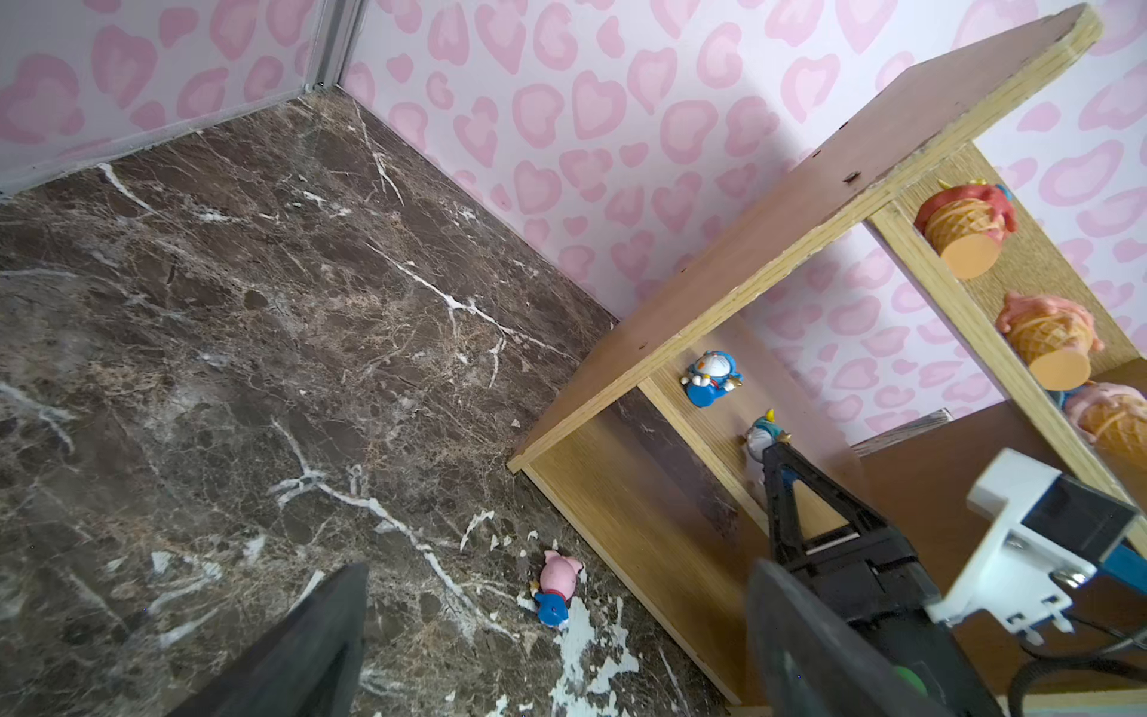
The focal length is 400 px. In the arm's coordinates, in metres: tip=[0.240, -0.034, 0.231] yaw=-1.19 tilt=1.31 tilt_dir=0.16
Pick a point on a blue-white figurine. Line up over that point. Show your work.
Blue-white figurine: pixel (711, 379)
Going straight down, the gripper lands at: (299, 687)
Offset right in the picture ~ 0.160 m
Offset up in the picture ~ 0.162 m
Picture right, in the arm's axes = (cos(yaw), sin(yaw)) = (cos(-1.19), sin(-1.19)) = (0.372, -0.928)
Picture up, in the arm's axes = (-sin(yaw), cos(yaw)) = (0.928, 0.372)
Move = offset right * picture right + offset up * picture up = 0.160 * (0.372, -0.928) + 0.162 * (0.928, 0.372) = (0.210, -0.088) m
New position = tip + move = (0.240, -0.034) + (0.210, -0.088) = (0.450, -0.122) m
Distance to move = sqrt(0.210**2 + (-0.088)**2) = 0.228 m
Lined up before moving (within 0.02 m)? 0.228 >= 0.02, so no
